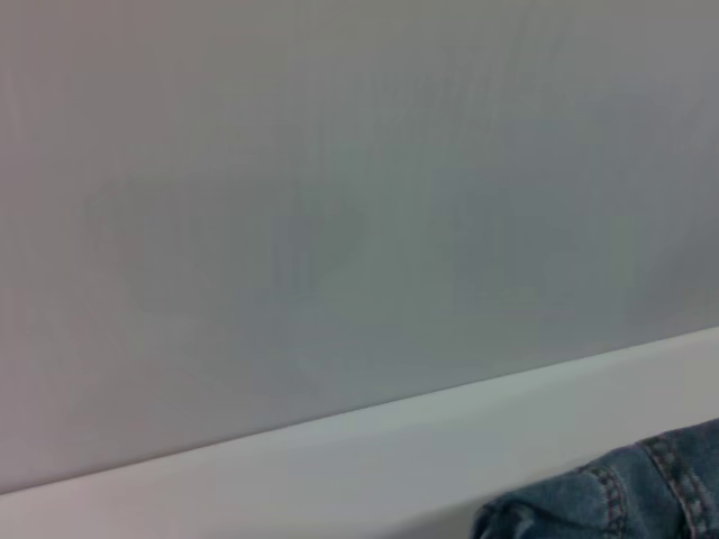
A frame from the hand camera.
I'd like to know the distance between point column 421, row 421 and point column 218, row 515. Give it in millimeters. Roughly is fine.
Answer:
~108 mm
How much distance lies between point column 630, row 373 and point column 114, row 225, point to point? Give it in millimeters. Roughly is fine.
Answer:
~285 mm
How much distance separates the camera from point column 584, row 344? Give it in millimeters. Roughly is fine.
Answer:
~374 mm
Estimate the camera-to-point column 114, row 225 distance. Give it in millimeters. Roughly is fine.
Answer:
~224 mm
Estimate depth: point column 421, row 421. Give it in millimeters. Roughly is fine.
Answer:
~344 mm
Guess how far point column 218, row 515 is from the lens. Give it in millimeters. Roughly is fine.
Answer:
~301 mm
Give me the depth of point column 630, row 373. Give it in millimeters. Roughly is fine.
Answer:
~377 mm
